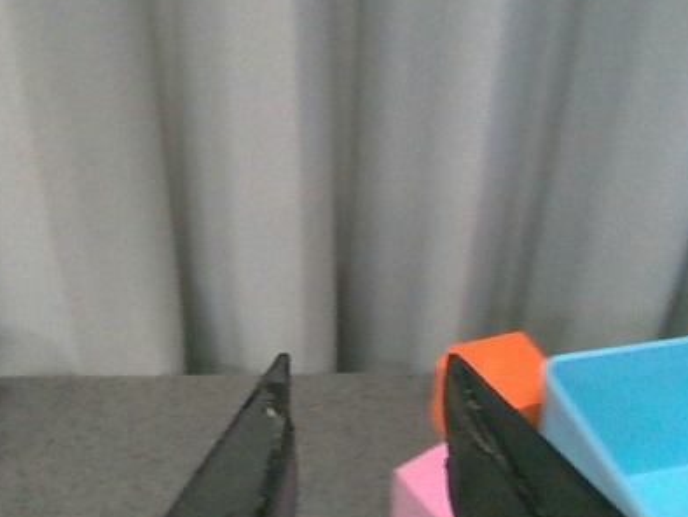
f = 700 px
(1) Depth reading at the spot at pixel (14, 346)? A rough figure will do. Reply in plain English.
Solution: The estimated depth of the spot at pixel (14, 346) from the camera is 51 centimetres.
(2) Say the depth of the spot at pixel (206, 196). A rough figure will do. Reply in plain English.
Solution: Relative to the camera, the spot at pixel (206, 196) sits at a depth of 47 centimetres.
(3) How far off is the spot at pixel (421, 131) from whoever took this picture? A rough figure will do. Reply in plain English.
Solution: The camera is separated from the spot at pixel (421, 131) by 46 centimetres.
